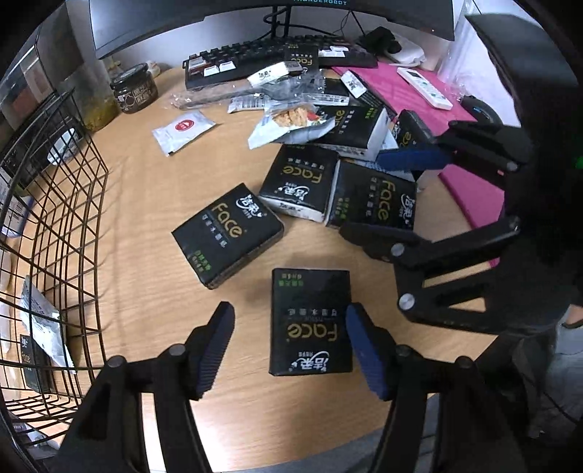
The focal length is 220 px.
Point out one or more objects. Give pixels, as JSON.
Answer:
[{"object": "silvery pouch", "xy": [40, 327]}, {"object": "wire basket", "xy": [55, 204]}]

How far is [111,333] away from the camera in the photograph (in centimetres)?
12.8

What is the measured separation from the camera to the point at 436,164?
121mm

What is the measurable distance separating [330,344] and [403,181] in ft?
0.399

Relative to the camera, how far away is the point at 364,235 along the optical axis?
12.6 cm

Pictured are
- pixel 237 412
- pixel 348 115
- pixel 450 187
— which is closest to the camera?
pixel 237 412

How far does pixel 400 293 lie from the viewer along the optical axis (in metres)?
0.094

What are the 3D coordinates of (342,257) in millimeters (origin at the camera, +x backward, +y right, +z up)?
(-156, 38, -7)

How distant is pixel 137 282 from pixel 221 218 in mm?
88

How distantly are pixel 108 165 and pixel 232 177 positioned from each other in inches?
6.98

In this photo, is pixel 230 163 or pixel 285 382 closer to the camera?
pixel 285 382

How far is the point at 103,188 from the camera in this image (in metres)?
0.180

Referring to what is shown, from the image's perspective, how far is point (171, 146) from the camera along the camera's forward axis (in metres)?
0.194

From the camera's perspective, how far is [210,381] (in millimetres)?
74

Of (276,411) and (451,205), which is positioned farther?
(451,205)

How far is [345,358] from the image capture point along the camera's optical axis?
0.111 m

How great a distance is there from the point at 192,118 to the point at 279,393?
27.8cm

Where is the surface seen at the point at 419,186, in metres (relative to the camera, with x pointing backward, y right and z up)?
(-0.176, 0.120, 0.056)
